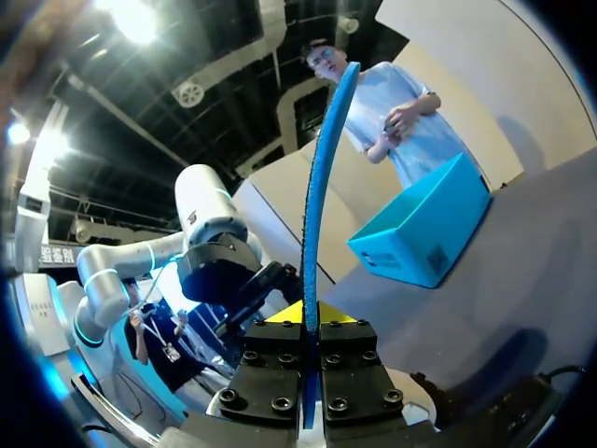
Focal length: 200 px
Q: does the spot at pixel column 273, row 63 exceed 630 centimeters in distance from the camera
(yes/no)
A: no
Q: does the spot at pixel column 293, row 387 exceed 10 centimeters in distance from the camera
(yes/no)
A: no
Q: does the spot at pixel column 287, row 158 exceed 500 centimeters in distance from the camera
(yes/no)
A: no
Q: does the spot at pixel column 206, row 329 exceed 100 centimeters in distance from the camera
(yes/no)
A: yes
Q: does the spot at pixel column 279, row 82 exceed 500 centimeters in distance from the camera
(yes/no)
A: no
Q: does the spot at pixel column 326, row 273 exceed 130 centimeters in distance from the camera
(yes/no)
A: yes
